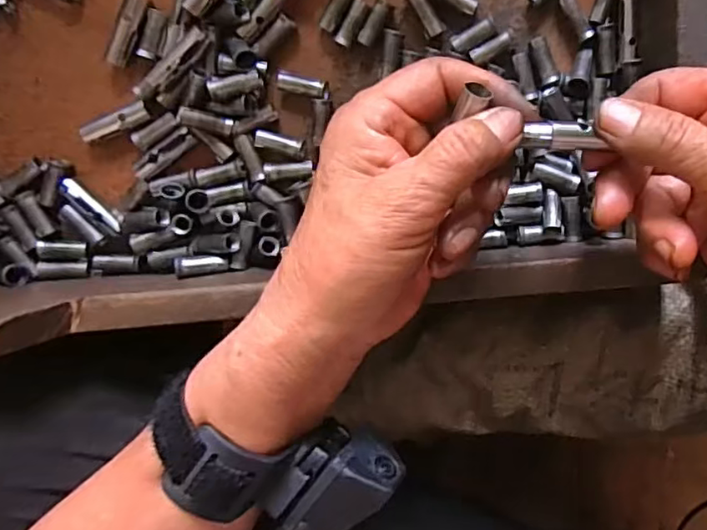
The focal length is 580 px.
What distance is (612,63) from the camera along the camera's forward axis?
0.279 m

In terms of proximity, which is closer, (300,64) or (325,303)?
(325,303)

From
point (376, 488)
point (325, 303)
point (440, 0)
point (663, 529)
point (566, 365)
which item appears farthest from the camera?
point (663, 529)

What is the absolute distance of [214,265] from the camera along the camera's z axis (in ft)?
1.067

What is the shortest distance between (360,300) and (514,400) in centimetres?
16.7

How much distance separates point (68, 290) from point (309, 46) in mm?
188

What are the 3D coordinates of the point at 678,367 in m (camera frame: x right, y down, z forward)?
(0.184, 0.058, 0.303)

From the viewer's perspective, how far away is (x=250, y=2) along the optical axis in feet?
0.983

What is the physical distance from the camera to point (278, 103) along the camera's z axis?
0.323 m

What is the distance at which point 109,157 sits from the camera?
1.149 ft

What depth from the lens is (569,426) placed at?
13.66 inches

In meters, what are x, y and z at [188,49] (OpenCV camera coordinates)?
(-0.079, -0.108, 0.307)

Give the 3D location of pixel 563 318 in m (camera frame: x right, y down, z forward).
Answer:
(0.121, 0.030, 0.317)

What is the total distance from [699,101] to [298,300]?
0.169m

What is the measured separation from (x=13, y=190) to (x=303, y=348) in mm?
214

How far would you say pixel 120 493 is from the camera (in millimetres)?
260

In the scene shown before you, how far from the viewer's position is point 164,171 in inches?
13.22

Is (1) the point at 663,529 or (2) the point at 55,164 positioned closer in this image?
(2) the point at 55,164

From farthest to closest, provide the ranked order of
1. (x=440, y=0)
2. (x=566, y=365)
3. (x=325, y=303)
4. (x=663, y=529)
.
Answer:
(x=663, y=529) > (x=566, y=365) > (x=440, y=0) > (x=325, y=303)

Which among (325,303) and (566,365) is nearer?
(325,303)

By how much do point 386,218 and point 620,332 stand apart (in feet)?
0.583

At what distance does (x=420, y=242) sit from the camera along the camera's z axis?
20.7cm

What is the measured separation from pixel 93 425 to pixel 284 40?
0.216 m
